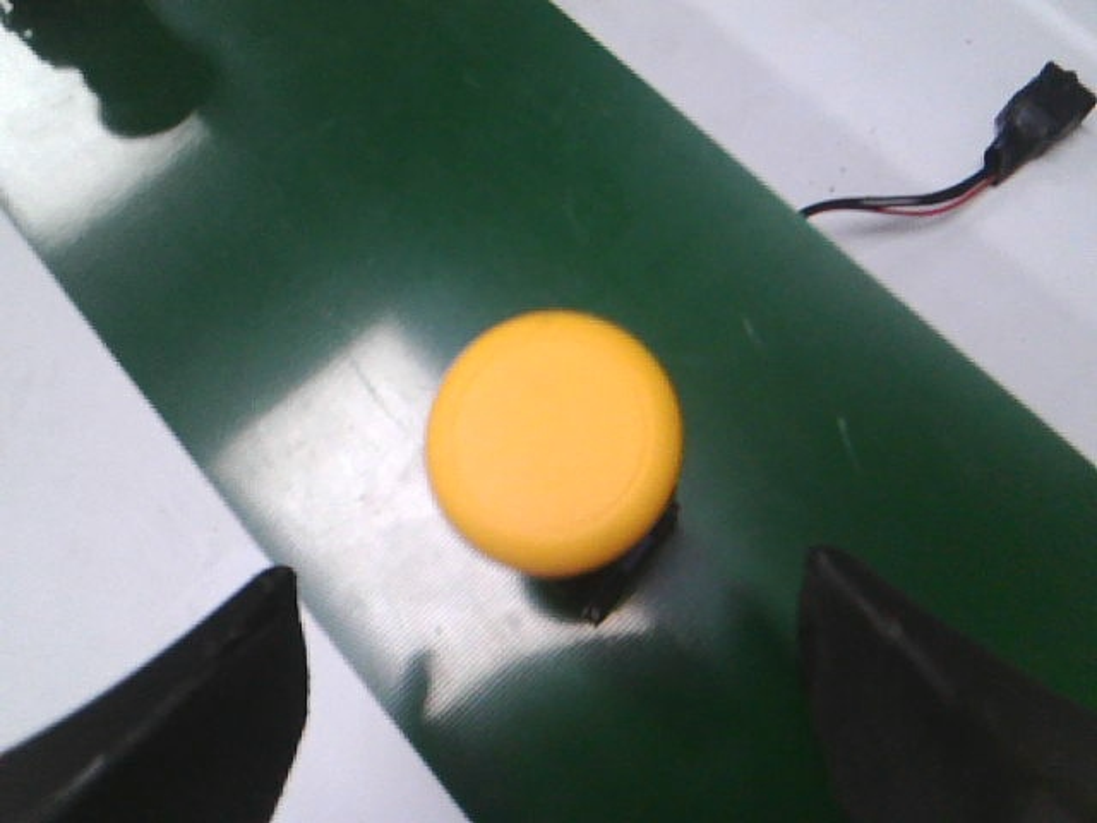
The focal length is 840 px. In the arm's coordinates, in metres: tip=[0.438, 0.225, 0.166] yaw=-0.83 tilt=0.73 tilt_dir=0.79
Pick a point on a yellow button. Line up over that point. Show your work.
Yellow button: at (554, 429)
Where the gripper would land: (581, 658)
Gap right in the image ≈ 0.000 m
Gap up in the image ≈ 0.026 m
Image right, in the arm's axes = (cos(yaw), sin(yaw)) = (cos(-0.83), sin(-0.83)) = (0.675, -0.738)
Image up, in the arm's axes = (-sin(yaw), cos(yaw)) = (0.738, 0.675)
Move = gap right * image right + gap up * image up = 0.000 * (0.675, -0.738) + 0.026 * (0.738, 0.675) = (0.019, 0.018) m
Goal = tip + move = (0.438, 0.225) + (0.019, 0.018) = (0.457, 0.243) m
Length of the move = sqrt(0.019^2 + 0.018^2) = 0.026 m
Lined up before moving (within 0.02 m)? 0.026 >= 0.02, so no
